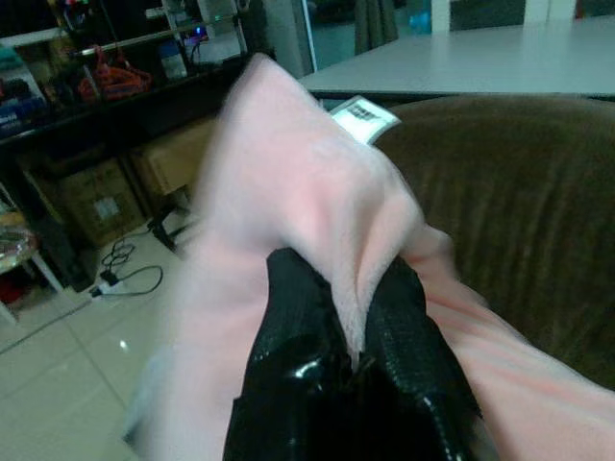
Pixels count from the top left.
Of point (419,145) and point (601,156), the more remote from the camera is point (419,145).
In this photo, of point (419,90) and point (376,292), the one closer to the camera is point (376,292).
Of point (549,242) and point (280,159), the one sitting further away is point (549,242).
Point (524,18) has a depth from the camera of 1132 millimeters.
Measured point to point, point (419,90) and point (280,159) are 754 millimeters apart.
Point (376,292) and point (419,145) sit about 628 millimeters from each other.
